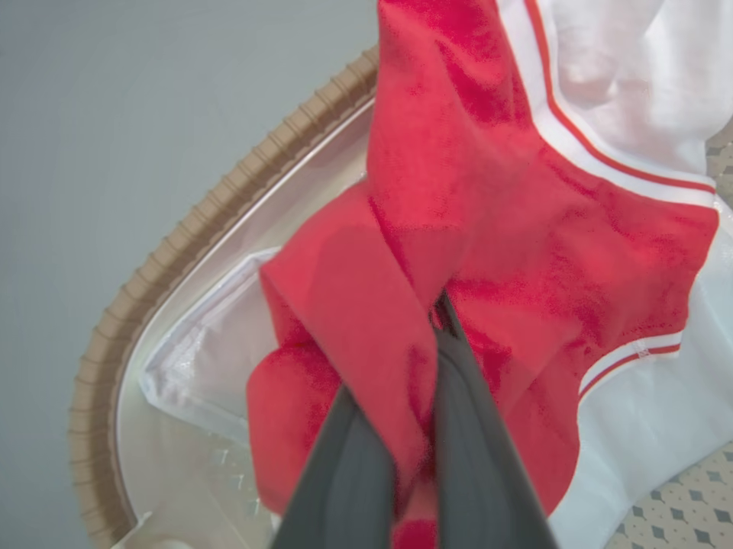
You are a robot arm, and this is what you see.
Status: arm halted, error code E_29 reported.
### How far into the scene is the spot at pixel (x=540, y=182), counting from the camera?
5.8 inches

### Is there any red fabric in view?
Yes, there is.

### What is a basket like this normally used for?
It is normally used for holding laundry or other household items.

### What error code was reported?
E_29

### Which is more close to camera, the spot at (x=205, y=343) or the spot at pixel (x=221, y=141)?
the spot at (x=205, y=343)

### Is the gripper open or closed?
The gripper looks closed, or nearly closed, on the cloth.

